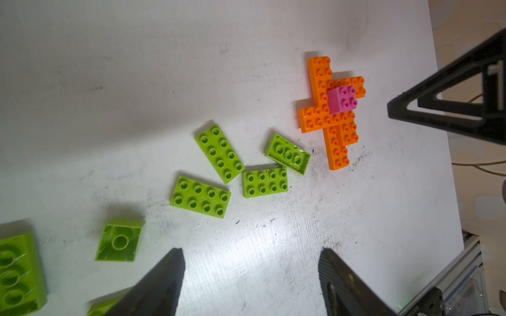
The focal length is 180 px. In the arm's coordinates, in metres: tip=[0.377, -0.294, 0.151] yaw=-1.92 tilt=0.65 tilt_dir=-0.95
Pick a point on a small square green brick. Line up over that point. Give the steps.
Small square green brick: at (120, 241)
Spot straight below the gripper: (211, 209)
Offset right in the picture ≈ -0.086 m
Offset up in the picture ≈ -0.018 m
Picture right, in the arm's axes = (cos(yaw), sin(yaw)) = (cos(-1.92), sin(-1.92)) = (-0.342, -0.940)
Picture up, in the arm's axes = (-sin(yaw), cos(yaw)) = (0.940, -0.342)
Move = offset right * picture right + offset up * picture up = -0.086 * (-0.342, -0.940) + (-0.018) * (0.940, -0.342) = (0.012, 0.087) m
Goal = tip + move = (0.377, -0.294) + (0.012, 0.087) = (0.389, -0.207) m
Distance to move = sqrt(0.012^2 + 0.087^2) = 0.088 m
Lined up already (within 0.02 m)? 0.088 >= 0.02, so no
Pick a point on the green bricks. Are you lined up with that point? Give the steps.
Green bricks: at (201, 197)
Spot straight below the gripper: (211, 209)
Offset right in the picture ≈ -0.010 m
Offset up in the picture ≈ 0.013 m
Picture right, in the arm's axes = (cos(yaw), sin(yaw)) = (cos(-1.92), sin(-1.92)) = (-0.342, -0.940)
Picture up, in the arm's axes = (-sin(yaw), cos(yaw)) = (0.940, -0.342)
Move = offset right * picture right + offset up * picture up = -0.010 * (-0.342, -0.940) + 0.013 * (0.940, -0.342) = (0.016, 0.005) m
Goal = tip + move = (0.377, -0.294) + (0.016, 0.005) = (0.393, -0.289) m
Distance to move = sqrt(0.016^2 + 0.005^2) = 0.017 m
Lined up (within 0.02 m)? 0.017 < 0.02, so yes
